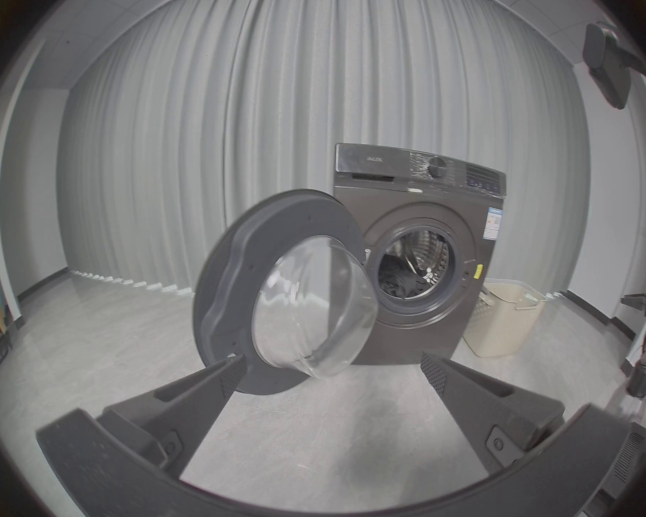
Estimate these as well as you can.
Question: the camera and the spot at (x=231, y=338) more than 570 mm apart?
Answer: No.

Question: Work out how far the spot at (x=427, y=171) is from the camera's viewpoint. Report lengths in mm.
Answer: Approx. 453 mm.

Question: Report the depth value at the open door at (x=287, y=296). Report lengths in mm.
Answer: Approx. 282 mm.

Question: From where this photo was taken, how far away is the spot at (x=215, y=275)? Report lengths in mm.
Answer: Approx. 233 mm.

Question: Tell me if the spot at (x=366, y=208) is farther away than the spot at (x=189, y=224).
Answer: No.

Question: How far from the spot at (x=427, y=171) is the open door at (x=287, y=296)? Report lengths in mm.
Answer: Approx. 496 mm.

